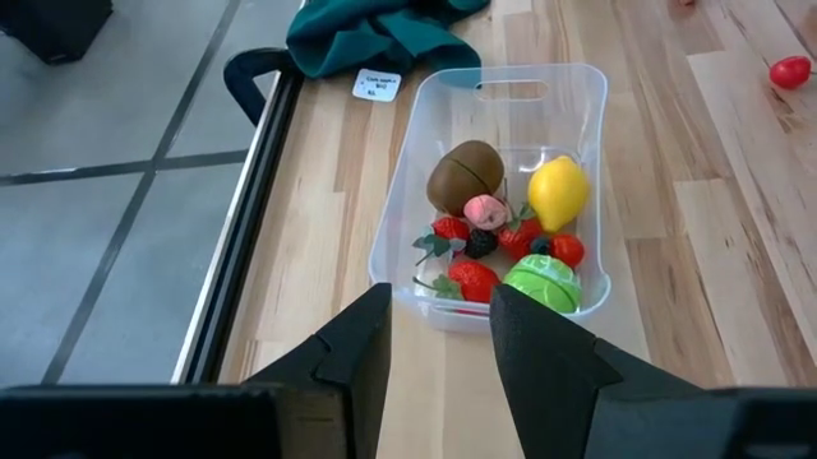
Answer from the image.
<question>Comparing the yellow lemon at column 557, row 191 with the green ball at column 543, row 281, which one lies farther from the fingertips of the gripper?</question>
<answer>The yellow lemon.</answer>
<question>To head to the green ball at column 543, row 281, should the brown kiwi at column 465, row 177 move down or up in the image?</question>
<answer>Down.</answer>
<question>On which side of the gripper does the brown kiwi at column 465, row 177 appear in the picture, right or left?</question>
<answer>Right.</answer>
